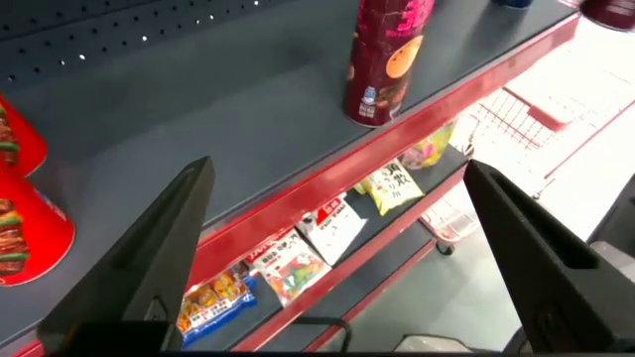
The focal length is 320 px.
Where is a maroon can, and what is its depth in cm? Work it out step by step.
Position in the image: (383, 59)
Opposite edges: (350, 54), (412, 65)
Apparent size = sqrt((412 - 350)**2 + (65 - 54)**2) = 63 px
Real size ~ 6.2 cm
Depth = focal length * real size / apparent size = 320 * 6.2 / 63 = 31.5 cm
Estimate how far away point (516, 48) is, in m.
0.467
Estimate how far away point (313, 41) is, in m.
0.457
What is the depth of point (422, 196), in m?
0.822
